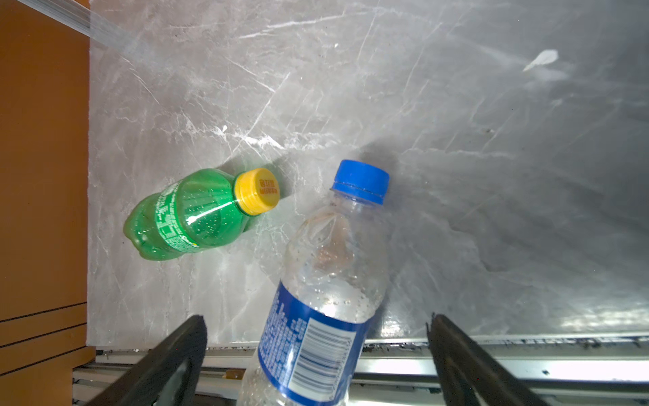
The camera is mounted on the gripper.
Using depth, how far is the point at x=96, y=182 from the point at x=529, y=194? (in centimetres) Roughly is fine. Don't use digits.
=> Sixty centimetres.
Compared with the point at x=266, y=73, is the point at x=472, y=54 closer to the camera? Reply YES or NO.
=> YES.
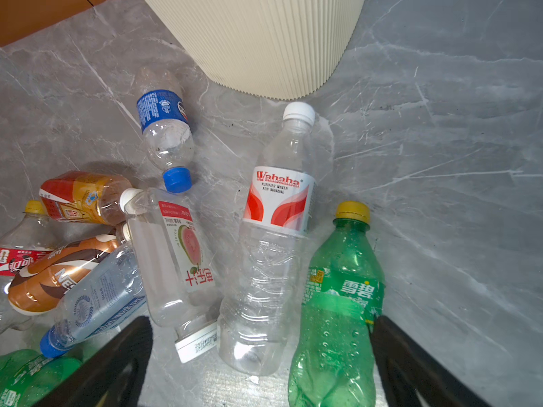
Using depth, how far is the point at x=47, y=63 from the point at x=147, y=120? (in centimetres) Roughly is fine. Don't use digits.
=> Forty-one centimetres.
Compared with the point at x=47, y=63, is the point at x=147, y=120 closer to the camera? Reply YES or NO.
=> YES.
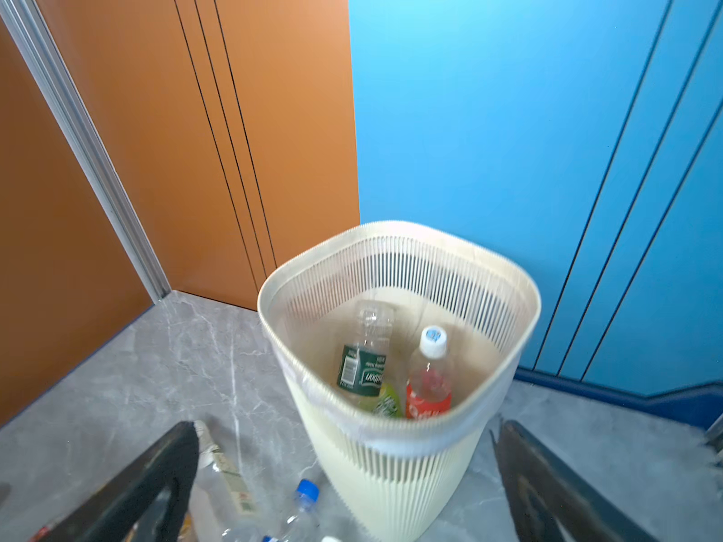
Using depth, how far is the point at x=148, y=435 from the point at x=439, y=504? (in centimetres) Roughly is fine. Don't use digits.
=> Forty-eight centimetres.
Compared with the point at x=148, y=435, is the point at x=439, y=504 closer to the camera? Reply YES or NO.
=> YES.
